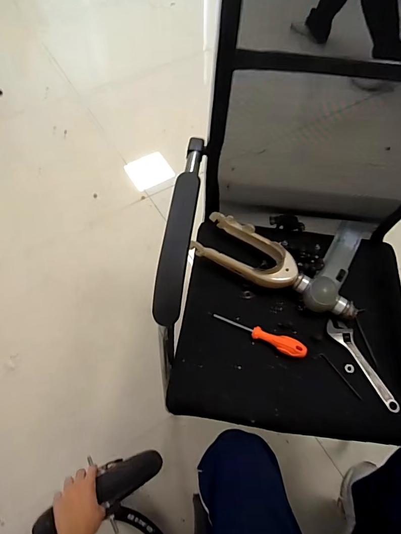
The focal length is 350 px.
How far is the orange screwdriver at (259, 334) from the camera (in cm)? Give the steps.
Edges: (212, 314), (307, 354)
Physical span across the view ≈ 20.2 cm
Apparent span = √((307 − 212)² + (354 − 314)²) = 103 px
Depth = focal length × physical span / apparent span = 350 × 20.2 / 103 = 68.6 cm
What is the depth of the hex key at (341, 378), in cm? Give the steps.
Edges: (320, 353), (362, 400)
Physical span across the view ≈ 11.8 cm
Apparent span = √((362 − 320)² + (400 − 353)²) = 63 px
Depth = focal length × physical span / apparent span = 350 × 11.8 / 63 = 65.6 cm
